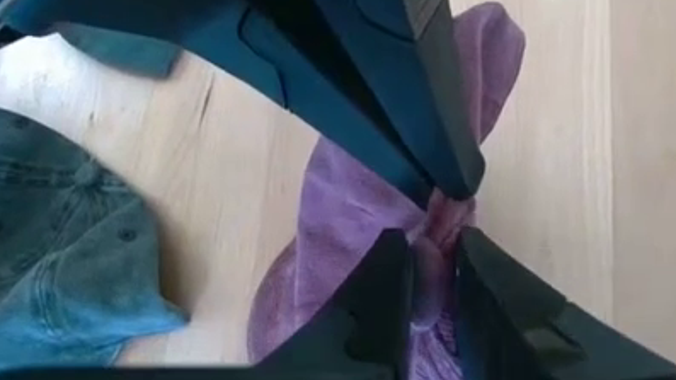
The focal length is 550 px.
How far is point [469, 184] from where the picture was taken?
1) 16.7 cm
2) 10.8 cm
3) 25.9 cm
2)
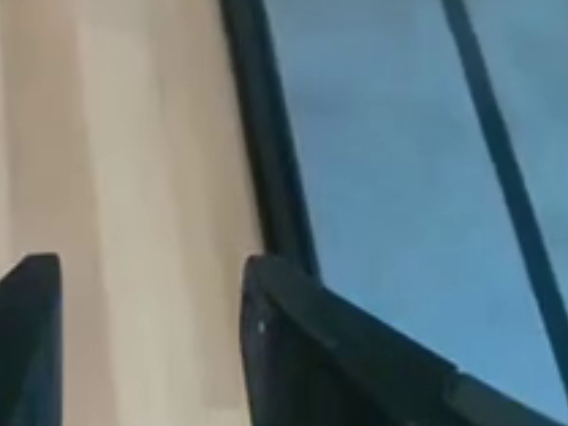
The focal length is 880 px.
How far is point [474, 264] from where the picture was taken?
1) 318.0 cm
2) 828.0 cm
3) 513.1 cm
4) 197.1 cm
4)
